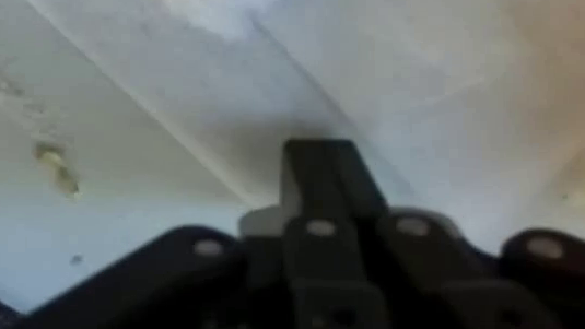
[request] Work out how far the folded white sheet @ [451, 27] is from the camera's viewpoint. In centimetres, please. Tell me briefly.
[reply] I'd estimate 17 cm.
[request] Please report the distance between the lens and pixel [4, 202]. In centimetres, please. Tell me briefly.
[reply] Roughly 17 cm from the viewpoint.
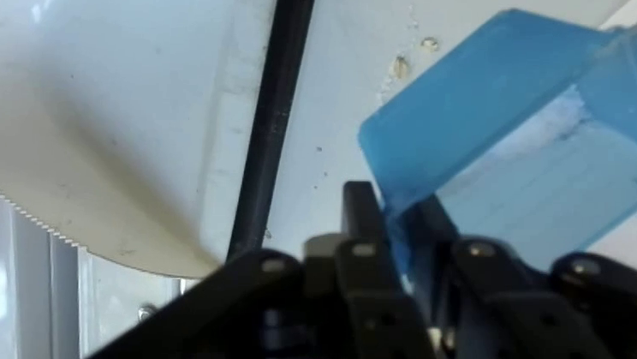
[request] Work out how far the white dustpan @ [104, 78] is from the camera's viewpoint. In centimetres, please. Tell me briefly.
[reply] I'd estimate 38 cm.
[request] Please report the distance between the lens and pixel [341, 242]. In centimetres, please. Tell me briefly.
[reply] Roughly 13 cm from the viewpoint.
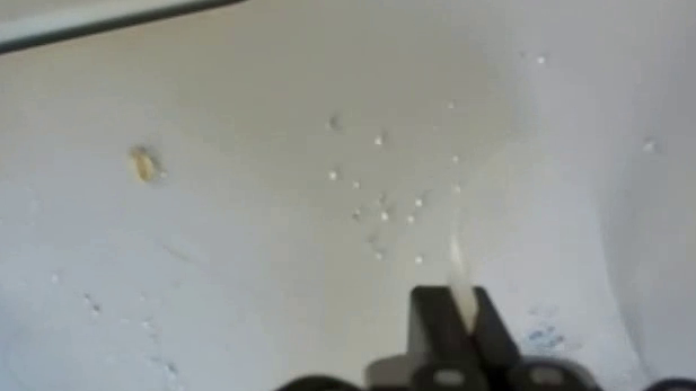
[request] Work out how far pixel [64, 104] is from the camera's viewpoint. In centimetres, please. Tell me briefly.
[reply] I'd estimate 22 cm.
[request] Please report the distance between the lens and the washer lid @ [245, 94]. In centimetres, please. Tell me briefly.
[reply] Roughly 22 cm from the viewpoint.
